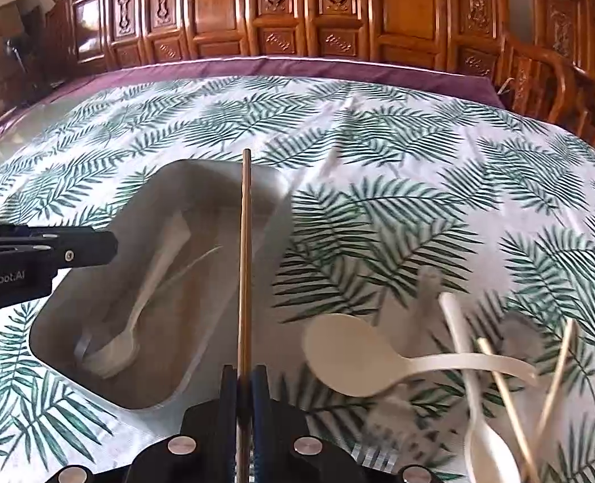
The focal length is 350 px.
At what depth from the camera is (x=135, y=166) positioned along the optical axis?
0.397 m

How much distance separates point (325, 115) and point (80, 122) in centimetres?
46.5

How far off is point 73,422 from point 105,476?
0.166 m

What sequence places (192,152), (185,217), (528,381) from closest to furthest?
(528,381) → (185,217) → (192,152)

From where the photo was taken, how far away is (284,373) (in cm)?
20.6

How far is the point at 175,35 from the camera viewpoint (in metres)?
1.200

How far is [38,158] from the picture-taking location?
474 mm

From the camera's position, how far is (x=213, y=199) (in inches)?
12.22

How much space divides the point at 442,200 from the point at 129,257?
0.292 meters

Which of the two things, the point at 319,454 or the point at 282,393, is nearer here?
the point at 319,454

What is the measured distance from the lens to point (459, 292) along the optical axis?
9.77 inches

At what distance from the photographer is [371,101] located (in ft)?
1.665

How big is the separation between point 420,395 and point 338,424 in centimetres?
5.5

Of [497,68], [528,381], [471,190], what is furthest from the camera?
[497,68]

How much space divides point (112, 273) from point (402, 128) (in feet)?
1.272

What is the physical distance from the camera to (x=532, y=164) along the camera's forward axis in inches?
15.54

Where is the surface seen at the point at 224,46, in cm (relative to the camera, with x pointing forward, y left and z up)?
(118.9, 24.7, 76.7)

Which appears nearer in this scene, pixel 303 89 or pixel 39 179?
pixel 39 179

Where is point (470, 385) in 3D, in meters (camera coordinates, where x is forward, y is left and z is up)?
(0.186, -0.112, -0.084)

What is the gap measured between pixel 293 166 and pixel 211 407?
311mm

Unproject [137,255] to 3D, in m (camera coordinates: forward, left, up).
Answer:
(0.267, 0.131, -0.009)

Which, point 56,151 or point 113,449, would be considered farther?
point 56,151

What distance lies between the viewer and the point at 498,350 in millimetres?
212
